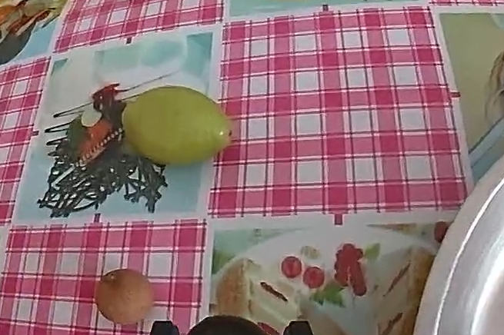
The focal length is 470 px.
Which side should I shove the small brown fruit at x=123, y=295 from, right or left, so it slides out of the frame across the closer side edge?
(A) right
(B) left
(A) right
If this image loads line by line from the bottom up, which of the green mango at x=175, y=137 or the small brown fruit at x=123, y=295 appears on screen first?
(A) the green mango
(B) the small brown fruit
(B) the small brown fruit
